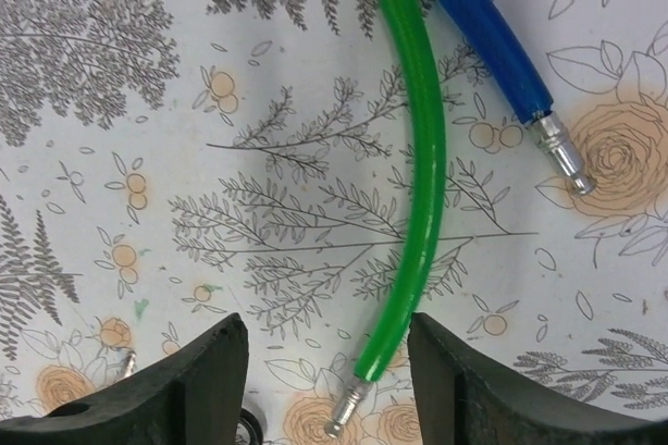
- the green tube @ (x=374, y=354) lateral offset from jaws: 20 millimeters right
- the green tube @ (x=374, y=354) offset from fingertips along pointing direction: 18 millimeters
